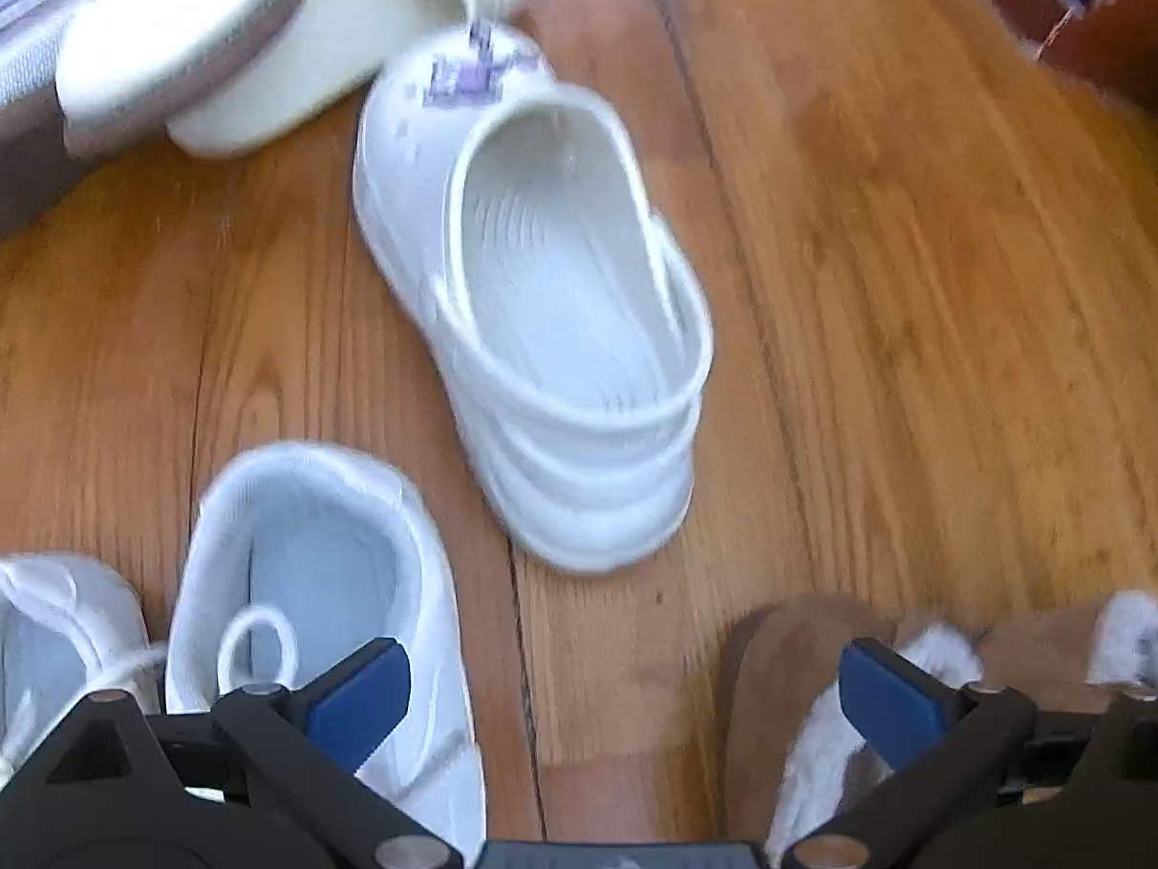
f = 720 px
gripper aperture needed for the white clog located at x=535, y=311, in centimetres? Maybe 10.0 centimetres.
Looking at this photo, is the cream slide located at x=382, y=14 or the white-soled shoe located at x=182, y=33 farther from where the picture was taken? My answer is the cream slide.
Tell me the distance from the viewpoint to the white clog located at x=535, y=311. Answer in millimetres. 261 millimetres.
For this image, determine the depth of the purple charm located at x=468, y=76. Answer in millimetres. It's 272 millimetres away.
